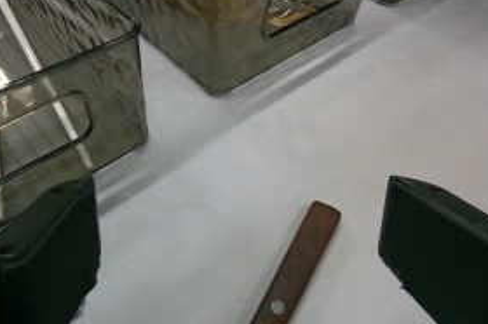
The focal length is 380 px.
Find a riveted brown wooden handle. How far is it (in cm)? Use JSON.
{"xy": [286, 288], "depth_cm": 16.8}
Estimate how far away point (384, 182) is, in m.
0.214
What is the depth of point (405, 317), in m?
0.171
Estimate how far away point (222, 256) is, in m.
0.185
